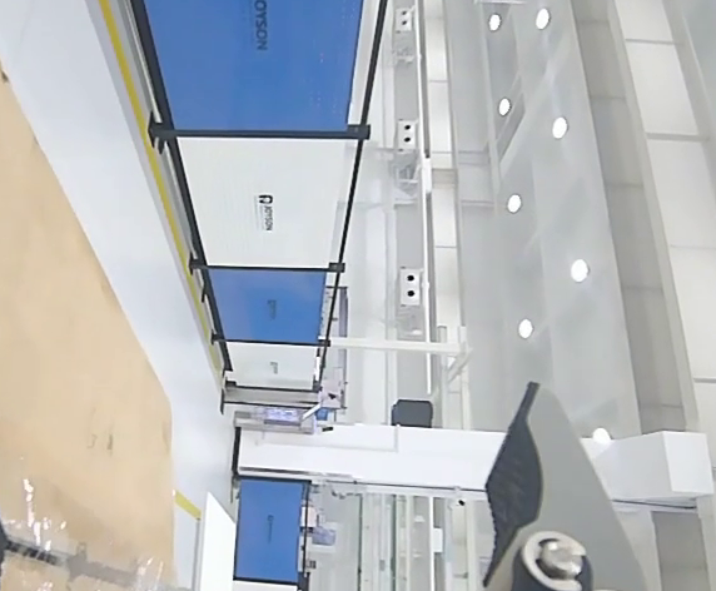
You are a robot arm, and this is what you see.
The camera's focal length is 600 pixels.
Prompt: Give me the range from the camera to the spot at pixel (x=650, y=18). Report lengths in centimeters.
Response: 593.4 cm

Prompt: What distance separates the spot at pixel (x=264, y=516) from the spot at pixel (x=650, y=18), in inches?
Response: 238.8 in

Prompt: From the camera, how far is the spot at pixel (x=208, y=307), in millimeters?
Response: 4684 mm

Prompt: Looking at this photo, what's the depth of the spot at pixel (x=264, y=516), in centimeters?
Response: 655.7 cm

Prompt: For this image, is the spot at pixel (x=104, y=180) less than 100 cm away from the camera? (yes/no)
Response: No

